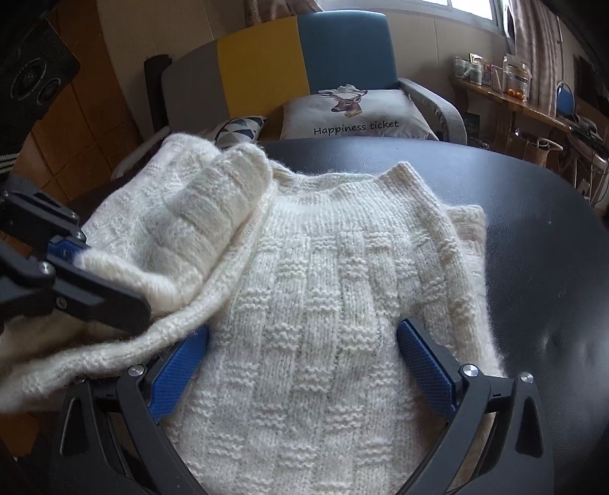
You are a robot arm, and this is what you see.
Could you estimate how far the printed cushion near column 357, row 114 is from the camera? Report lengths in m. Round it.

0.64 m

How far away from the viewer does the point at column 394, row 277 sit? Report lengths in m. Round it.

0.12 m

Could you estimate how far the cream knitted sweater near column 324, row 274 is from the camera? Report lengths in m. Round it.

0.12 m

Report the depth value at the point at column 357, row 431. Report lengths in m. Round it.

0.08 m

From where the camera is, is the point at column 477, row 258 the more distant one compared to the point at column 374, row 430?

Yes

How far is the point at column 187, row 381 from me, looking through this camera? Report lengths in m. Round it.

0.08 m

